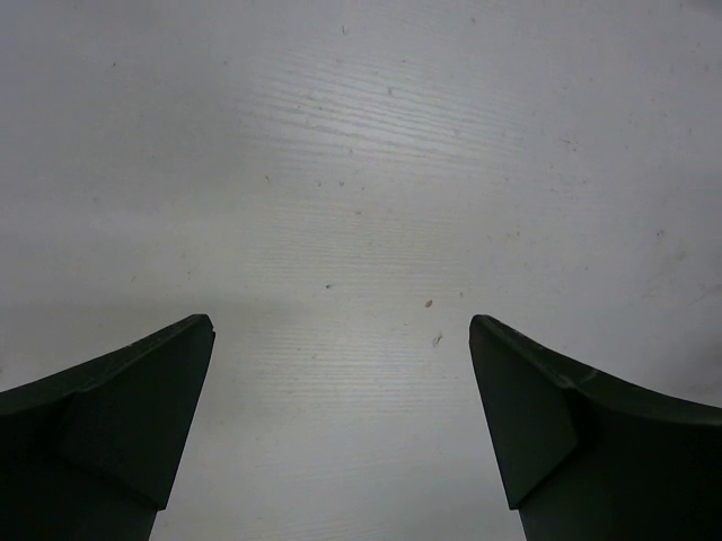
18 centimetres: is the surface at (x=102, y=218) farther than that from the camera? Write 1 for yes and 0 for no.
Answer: 1
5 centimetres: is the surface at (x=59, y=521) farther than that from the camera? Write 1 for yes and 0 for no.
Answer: 1
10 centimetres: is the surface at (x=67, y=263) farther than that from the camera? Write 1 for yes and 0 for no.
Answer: 1
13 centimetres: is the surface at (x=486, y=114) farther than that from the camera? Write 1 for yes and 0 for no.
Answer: 1
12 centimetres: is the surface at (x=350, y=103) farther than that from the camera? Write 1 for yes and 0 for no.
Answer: 1
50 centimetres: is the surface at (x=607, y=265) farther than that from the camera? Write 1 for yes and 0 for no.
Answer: 0
